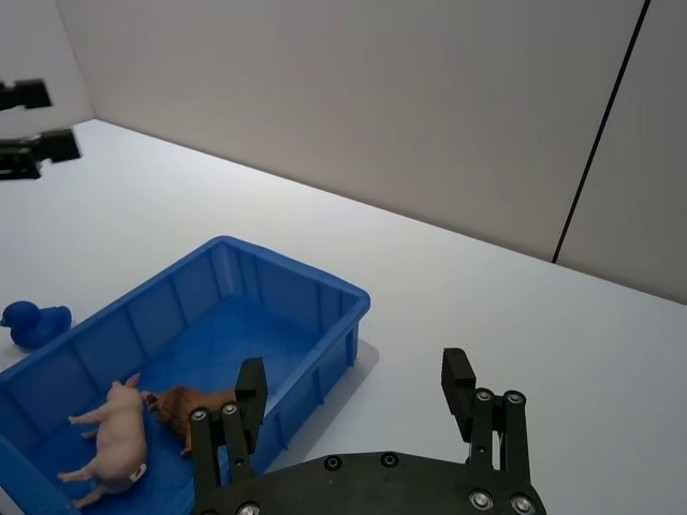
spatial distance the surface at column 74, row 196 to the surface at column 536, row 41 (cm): 65.3
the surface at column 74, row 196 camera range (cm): 64.3
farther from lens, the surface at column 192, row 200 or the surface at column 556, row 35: surface at column 192, row 200
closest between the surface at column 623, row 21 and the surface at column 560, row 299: surface at column 623, row 21
